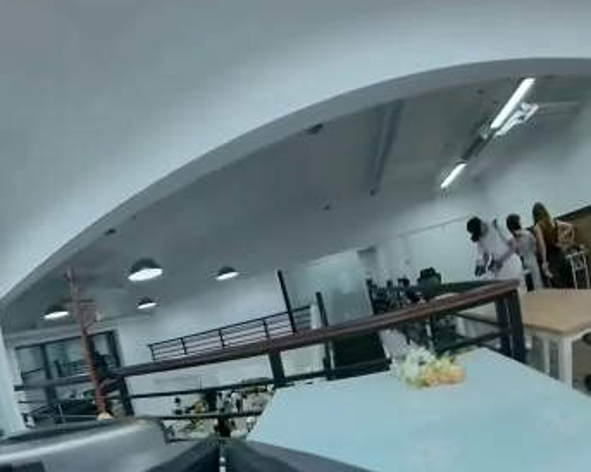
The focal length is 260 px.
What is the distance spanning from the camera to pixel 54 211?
1.774m

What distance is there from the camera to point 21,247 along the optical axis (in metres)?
1.845

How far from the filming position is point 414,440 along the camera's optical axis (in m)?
0.525

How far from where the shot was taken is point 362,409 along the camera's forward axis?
76.5cm

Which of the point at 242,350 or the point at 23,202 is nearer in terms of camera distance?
the point at 242,350

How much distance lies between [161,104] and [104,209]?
865 millimetres

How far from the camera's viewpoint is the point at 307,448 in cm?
57.1

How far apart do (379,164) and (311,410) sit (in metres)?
5.246

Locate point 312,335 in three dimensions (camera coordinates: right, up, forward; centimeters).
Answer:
(10.3, -49.6, 128.9)

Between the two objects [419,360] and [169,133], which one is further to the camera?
[169,133]

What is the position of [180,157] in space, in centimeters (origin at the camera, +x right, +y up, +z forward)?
(-69.1, 52.3, 156.8)

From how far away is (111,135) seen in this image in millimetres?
1736

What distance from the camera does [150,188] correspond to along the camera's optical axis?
1603mm

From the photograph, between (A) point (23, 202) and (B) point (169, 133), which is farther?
(A) point (23, 202)

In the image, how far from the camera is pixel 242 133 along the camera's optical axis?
151.2cm

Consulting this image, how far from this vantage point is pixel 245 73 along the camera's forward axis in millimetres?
1594

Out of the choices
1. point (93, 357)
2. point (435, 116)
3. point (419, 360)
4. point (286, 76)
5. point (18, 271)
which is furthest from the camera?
point (435, 116)

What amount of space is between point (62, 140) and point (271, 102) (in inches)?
76.62

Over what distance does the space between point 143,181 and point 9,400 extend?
10.070 ft

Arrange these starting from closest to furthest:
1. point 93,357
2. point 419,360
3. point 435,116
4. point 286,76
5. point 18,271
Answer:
point 419,360 < point 93,357 < point 286,76 < point 18,271 < point 435,116

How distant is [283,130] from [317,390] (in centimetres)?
141.5

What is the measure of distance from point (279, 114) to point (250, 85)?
0.306 metres

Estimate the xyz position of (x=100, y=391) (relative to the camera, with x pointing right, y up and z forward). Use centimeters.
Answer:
(-113.7, -88.5, 106.7)
